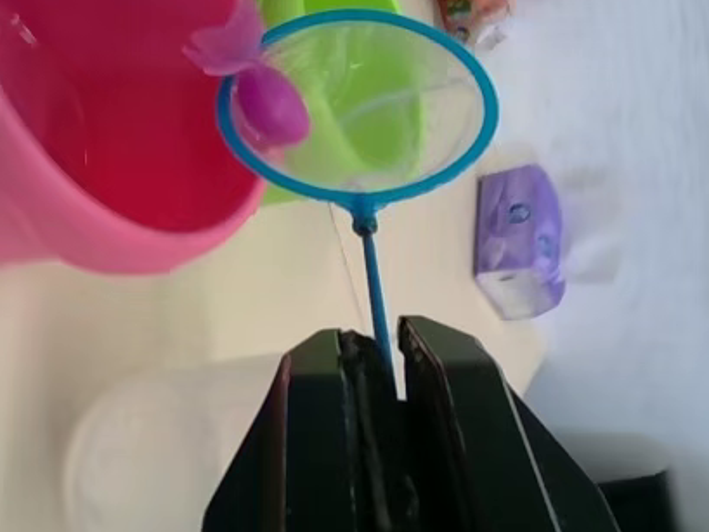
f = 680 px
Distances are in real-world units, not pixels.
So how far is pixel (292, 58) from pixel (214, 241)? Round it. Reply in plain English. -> In the real scene, pixel (292, 58) and pixel (214, 241) are separated by 5 centimeters, point to point.
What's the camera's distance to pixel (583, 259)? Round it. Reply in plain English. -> The distance between the lens and pixel (583, 259) is 81 centimeters.
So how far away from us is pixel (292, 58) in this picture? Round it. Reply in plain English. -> The scene depth at pixel (292, 58) is 18 centimeters.
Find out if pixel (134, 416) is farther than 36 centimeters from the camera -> No
